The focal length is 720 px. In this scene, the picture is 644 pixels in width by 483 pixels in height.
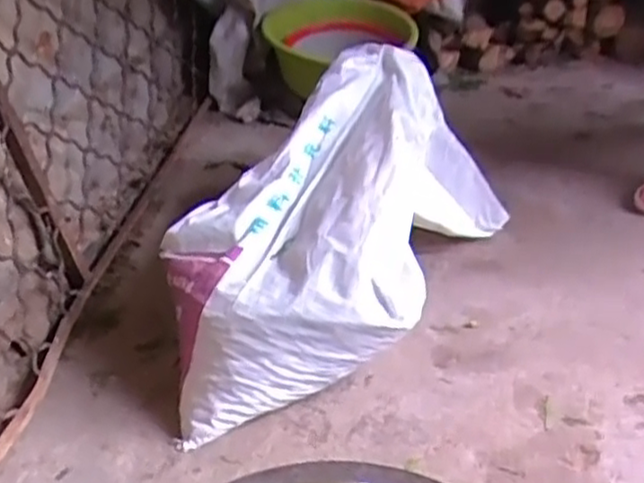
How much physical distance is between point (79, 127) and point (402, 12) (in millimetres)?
1149

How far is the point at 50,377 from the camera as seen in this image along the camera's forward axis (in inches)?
44.25

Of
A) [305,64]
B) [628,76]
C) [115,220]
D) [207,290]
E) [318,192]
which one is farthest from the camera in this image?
[628,76]

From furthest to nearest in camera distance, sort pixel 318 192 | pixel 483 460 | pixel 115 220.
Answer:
1. pixel 115 220
2. pixel 318 192
3. pixel 483 460

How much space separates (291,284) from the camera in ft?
3.442

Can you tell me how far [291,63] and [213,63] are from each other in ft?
0.802

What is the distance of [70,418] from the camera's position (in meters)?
1.080

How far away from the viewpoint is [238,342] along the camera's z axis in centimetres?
101.1

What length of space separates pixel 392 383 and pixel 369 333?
109 mm

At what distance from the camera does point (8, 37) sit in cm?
124.5

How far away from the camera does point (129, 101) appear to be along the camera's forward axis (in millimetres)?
1609

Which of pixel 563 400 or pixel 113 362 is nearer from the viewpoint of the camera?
pixel 563 400

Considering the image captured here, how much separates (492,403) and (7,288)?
806mm

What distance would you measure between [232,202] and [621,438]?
0.674 meters

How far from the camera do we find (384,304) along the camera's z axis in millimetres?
1021

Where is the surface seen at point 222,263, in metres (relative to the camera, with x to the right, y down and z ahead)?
(-0.152, 0.033, 1.091)

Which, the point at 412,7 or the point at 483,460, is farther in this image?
the point at 412,7

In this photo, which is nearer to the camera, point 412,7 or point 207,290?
point 207,290

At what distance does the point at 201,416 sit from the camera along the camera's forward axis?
1016mm

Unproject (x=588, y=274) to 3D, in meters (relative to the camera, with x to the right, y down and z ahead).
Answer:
(0.493, 0.061, 1.323)

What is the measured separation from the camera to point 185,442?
1.031 meters

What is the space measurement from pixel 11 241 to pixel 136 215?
0.365 metres

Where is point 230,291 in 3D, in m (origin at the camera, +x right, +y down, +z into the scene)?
(-0.133, 0.072, 1.038)
